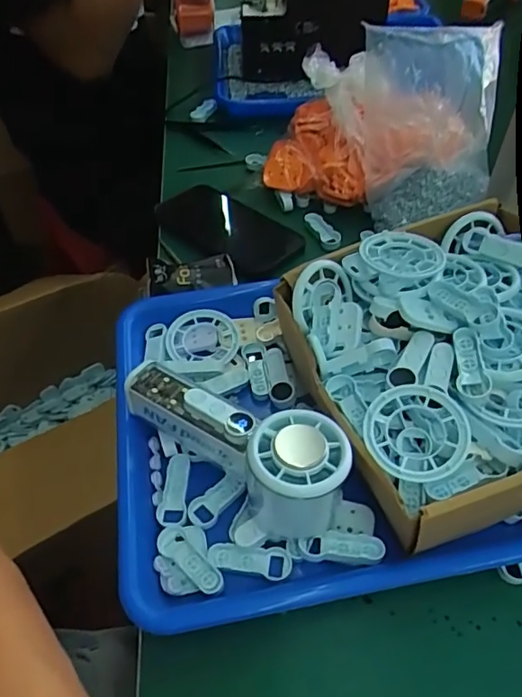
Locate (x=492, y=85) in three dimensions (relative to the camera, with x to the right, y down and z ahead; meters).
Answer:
(0.187, -0.212, 0.439)

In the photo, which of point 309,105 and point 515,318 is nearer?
point 515,318

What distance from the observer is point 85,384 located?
0.894 m

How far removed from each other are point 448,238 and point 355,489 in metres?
0.195

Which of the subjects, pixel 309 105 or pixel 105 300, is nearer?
pixel 309 105

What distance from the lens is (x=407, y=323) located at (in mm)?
351

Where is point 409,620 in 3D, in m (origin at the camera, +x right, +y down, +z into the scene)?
(0.085, 0.157, 0.314)

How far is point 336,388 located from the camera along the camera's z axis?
342 millimetres

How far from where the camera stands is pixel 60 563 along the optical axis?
52.1cm

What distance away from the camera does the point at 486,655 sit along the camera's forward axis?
11.88 inches

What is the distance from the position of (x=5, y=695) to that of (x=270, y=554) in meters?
0.154

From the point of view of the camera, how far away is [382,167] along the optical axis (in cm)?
49.1

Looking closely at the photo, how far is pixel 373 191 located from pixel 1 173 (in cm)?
96.6

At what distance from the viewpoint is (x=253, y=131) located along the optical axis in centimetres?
64.6

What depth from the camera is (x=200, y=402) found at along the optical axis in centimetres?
33.4

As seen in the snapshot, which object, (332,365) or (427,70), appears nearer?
(332,365)

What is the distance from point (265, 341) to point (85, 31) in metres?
0.486

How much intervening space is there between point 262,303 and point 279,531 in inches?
7.24

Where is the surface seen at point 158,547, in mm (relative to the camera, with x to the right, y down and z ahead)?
(-63, 122, 333)

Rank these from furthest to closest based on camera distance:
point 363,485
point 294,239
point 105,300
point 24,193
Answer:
point 24,193 > point 105,300 > point 294,239 > point 363,485

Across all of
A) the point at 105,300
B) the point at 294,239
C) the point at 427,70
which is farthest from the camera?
the point at 105,300

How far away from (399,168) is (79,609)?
1.641 feet

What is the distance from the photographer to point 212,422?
0.330 m
